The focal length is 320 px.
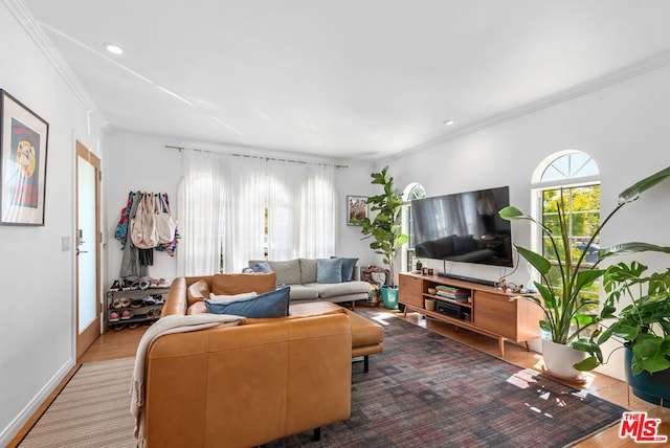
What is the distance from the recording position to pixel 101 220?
416 centimetres

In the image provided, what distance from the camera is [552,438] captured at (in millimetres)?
2023

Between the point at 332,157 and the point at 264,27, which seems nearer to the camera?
the point at 264,27

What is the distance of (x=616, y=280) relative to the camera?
2.49 m

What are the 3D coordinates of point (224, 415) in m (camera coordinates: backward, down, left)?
(-1.63, 0.97, 0.56)

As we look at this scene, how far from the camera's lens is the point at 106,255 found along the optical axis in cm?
442

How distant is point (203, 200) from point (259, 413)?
12.7 feet

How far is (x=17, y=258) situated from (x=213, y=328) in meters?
1.48

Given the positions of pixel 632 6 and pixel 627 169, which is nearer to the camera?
pixel 632 6

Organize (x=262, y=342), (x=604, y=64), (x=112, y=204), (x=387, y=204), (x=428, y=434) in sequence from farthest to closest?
(x=387, y=204)
(x=112, y=204)
(x=604, y=64)
(x=428, y=434)
(x=262, y=342)

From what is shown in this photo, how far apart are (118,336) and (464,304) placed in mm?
4258

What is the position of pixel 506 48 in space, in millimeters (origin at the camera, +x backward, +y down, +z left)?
(-2432, -1330, -1298)

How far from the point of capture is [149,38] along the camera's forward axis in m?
2.35

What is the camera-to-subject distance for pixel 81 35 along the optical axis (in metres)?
2.34

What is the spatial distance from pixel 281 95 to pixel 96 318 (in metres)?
3.47

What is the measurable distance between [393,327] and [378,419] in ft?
7.14

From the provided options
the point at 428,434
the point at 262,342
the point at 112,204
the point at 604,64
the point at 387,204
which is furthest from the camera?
the point at 387,204

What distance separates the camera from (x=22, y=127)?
2061 mm

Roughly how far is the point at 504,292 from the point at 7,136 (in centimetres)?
424

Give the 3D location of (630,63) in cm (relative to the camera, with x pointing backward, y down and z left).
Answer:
(-268, -134, -247)

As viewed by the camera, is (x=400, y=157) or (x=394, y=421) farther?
(x=400, y=157)

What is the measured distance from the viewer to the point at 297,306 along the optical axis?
373cm

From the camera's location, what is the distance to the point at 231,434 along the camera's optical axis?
1.65 meters
